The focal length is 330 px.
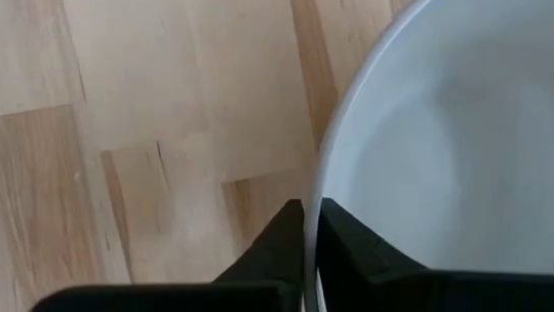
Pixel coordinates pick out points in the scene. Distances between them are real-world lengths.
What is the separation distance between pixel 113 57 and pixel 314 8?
87 mm

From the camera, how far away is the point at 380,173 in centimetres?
13.7

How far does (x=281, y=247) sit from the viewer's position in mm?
70

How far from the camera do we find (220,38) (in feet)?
0.458

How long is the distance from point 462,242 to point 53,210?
0.176 meters

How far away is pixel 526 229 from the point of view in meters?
0.146

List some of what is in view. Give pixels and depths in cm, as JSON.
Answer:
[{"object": "white bowl", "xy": [474, 123], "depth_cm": 14.0}]

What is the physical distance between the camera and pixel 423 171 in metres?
0.142

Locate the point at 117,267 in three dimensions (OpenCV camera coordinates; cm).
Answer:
(-6.9, 4.8, 14.2)

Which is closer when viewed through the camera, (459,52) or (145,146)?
(459,52)

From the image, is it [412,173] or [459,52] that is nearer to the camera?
[459,52]

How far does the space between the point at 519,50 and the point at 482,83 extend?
0.053 ft

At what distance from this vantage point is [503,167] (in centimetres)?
14.6

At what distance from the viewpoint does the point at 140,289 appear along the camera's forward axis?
0.112 feet

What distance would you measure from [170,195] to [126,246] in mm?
29

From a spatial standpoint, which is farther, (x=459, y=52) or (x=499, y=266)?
(x=499, y=266)

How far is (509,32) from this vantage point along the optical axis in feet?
0.376

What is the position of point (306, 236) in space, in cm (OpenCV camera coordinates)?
(0.8, 2.2, 8.9)
